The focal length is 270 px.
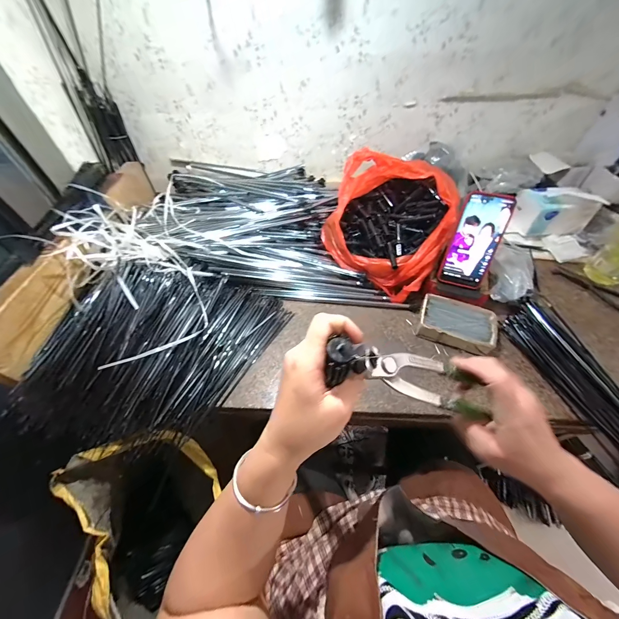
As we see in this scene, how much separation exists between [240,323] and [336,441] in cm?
80.1

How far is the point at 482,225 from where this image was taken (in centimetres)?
47.6

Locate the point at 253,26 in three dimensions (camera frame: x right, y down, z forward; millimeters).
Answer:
(-116, -588, 557)

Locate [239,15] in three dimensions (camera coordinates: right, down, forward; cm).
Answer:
(-14.1, -59.7, 54.3)

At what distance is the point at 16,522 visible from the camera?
1.024 meters

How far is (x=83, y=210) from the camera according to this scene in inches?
20.84

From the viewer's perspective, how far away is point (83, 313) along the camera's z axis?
488mm

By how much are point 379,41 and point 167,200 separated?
57.7 cm

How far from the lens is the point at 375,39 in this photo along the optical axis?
0.564 metres

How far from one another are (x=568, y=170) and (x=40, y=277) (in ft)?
3.863

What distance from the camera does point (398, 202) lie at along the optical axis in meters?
0.630

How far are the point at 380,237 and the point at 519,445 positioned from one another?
0.427 metres

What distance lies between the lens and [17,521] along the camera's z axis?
1025 mm

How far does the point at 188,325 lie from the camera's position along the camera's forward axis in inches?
19.71

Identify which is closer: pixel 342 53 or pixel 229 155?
pixel 342 53

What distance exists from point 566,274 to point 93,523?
3.411ft

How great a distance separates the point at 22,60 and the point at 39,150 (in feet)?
0.510

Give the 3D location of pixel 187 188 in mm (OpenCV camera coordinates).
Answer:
(-341, -338, 748)

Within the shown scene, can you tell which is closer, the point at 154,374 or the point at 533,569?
the point at 533,569

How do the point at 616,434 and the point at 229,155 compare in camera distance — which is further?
the point at 229,155

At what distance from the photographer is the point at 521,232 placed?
686 millimetres

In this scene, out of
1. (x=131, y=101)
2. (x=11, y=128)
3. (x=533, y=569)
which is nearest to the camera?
(x=533, y=569)

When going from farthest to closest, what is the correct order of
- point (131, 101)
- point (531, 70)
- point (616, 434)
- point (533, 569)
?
point (131, 101) → point (531, 70) → point (616, 434) → point (533, 569)
